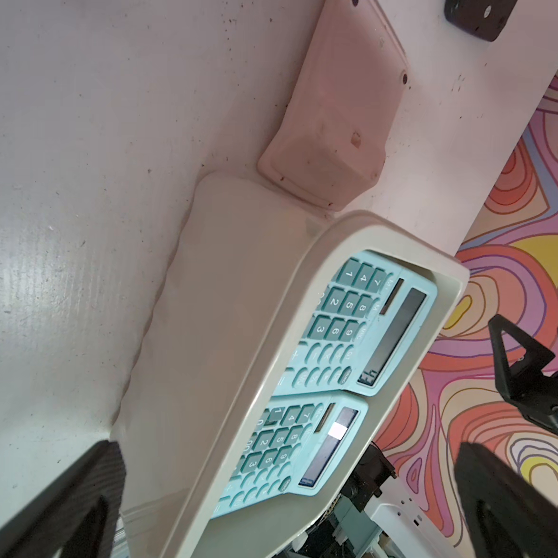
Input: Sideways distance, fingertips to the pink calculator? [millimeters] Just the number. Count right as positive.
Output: 20
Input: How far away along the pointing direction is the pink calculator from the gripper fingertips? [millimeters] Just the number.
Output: 206
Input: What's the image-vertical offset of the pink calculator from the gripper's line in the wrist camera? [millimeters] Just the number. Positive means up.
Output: 85
